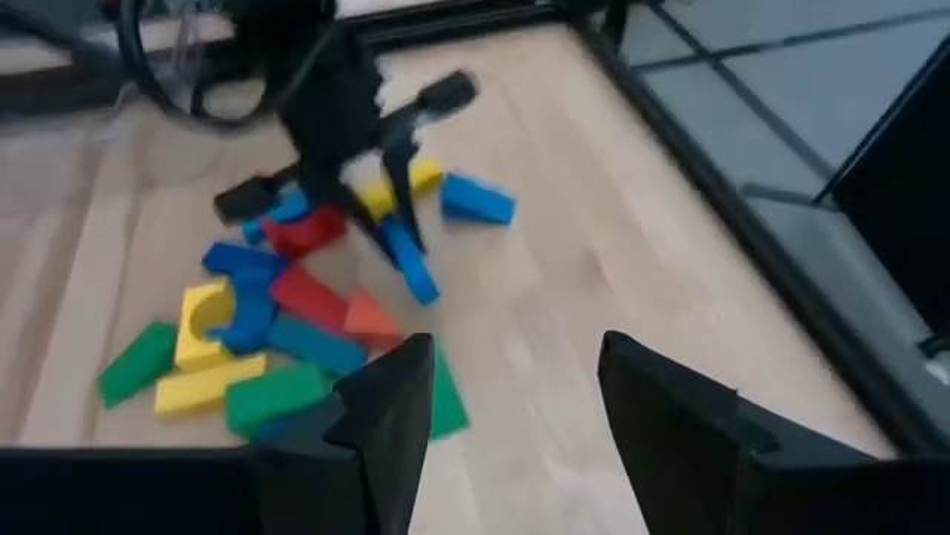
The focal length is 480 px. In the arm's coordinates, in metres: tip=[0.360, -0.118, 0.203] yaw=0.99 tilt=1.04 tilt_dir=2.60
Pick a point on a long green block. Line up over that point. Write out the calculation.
Long green block: pixel (143, 363)
Spot straight below the gripper: (522, 534)
Gap right in the image ~ -0.256 m
Gap up in the image ~ 0.101 m
Image right, in the arm's axes = (cos(yaw), sin(yaw)) = (cos(0.99), sin(0.99)) = (0.549, 0.836)
Image up, in the arm's axes = (-sin(yaw), cos(yaw)) = (-0.836, 0.549)
Move = gap right * image right + gap up * image up = -0.256 * (0.549, 0.836) + 0.101 * (-0.836, 0.549) = (-0.225, -0.159) m
New position = tip + move = (0.360, -0.118) + (-0.225, -0.159) = (0.135, -0.277) m
Distance to move = sqrt((-0.225)**2 + (-0.159)**2) = 0.276 m
Lined up before the move (within 0.02 m)? 0.276 >= 0.02, so no
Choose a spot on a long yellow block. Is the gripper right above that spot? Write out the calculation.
Long yellow block: pixel (189, 393)
Spot straight below the gripper: (522, 534)
Gap right in the image ~ -0.215 m
Gap up in the image ~ 0.079 m
Image right, in the arm's axes = (cos(yaw), sin(yaw)) = (cos(0.99), sin(0.99)) = (0.549, 0.836)
Image up, in the arm's axes = (-sin(yaw), cos(yaw)) = (-0.836, 0.549)
Move = gap right * image right + gap up * image up = -0.215 * (0.549, 0.836) + 0.079 * (-0.836, 0.549) = (-0.184, -0.136) m
New position = tip + move = (0.360, -0.118) + (-0.184, -0.136) = (0.176, -0.254) m
Distance to move = sqrt((-0.184)**2 + (-0.136)**2) = 0.229 m
Lined up (within 0.02 m)? 0.229 >= 0.02, so no
